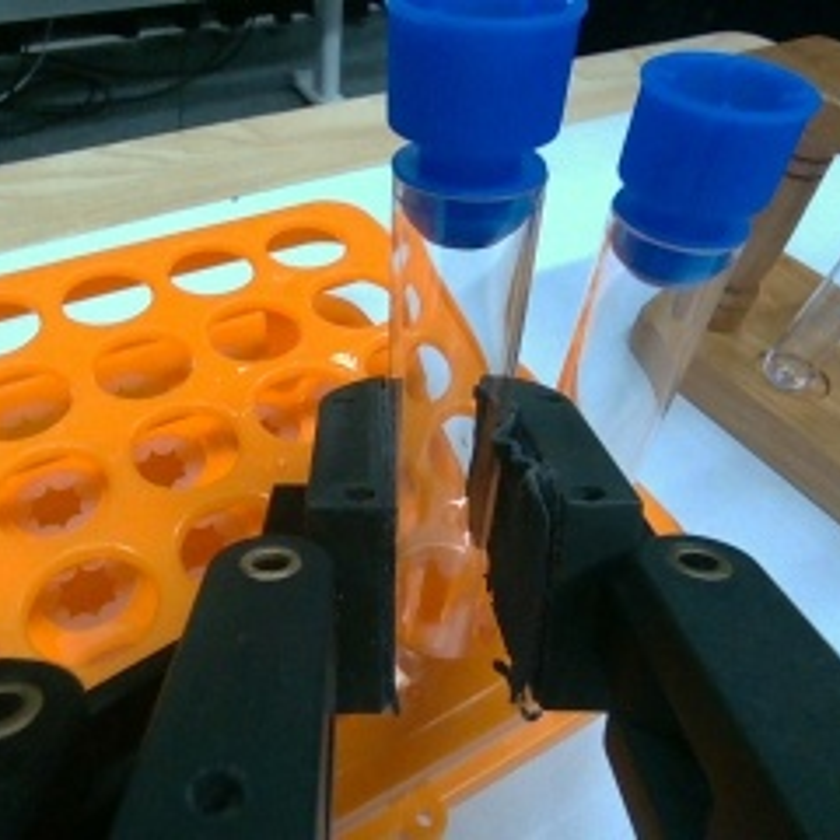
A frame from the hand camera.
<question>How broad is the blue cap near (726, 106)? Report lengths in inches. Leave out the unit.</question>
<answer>0.6</answer>
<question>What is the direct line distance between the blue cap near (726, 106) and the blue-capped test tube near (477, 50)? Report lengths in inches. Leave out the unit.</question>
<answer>1.2</answer>
